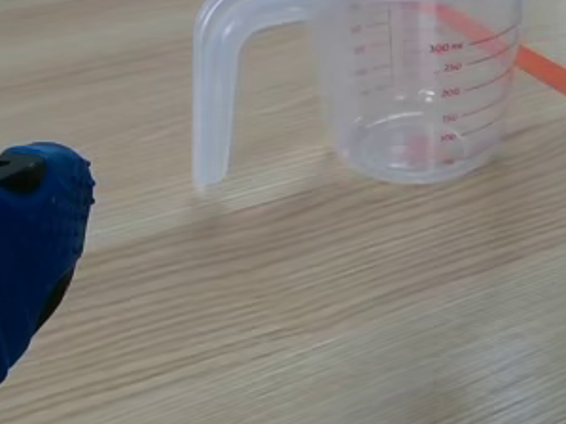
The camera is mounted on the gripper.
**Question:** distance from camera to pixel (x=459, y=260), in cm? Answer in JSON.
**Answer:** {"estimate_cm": 26.3}

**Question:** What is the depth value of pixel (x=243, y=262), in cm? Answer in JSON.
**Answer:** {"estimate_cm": 27.5}

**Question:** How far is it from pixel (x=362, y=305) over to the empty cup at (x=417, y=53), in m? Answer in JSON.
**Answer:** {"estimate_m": 0.091}

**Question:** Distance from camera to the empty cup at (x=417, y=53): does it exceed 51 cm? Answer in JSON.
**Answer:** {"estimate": false}

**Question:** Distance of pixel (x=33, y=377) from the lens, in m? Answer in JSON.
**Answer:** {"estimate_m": 0.236}

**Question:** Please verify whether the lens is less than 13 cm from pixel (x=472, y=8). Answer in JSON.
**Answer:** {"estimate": false}

